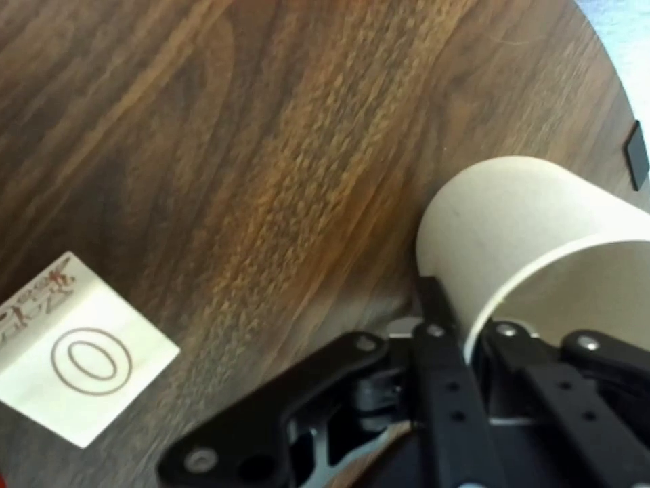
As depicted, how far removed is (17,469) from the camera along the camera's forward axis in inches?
5.61

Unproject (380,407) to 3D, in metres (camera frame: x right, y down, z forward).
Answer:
(0.014, 0.041, 0.123)

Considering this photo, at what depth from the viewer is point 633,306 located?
0.183 metres

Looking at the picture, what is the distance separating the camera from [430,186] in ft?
0.748

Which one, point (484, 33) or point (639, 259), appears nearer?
point (639, 259)

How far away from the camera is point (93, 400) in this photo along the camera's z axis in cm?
12.1

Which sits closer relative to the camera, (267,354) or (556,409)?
(556,409)

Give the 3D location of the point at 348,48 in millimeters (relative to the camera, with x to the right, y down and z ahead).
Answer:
(9, -72, 184)

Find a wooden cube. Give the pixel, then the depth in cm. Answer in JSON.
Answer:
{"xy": [81, 359], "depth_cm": 11.8}

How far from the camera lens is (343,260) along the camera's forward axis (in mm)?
203

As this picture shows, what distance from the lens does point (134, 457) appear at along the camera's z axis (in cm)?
16.4

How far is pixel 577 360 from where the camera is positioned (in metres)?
0.115

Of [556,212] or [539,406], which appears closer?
[539,406]

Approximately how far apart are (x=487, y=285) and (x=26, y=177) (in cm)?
12.5

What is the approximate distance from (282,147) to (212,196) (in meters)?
0.031

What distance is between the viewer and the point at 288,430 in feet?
0.315

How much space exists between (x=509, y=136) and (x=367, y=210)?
4.18 inches

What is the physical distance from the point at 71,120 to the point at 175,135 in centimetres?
2.8

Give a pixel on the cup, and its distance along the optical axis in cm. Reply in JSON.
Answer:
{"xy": [502, 217], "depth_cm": 16.0}
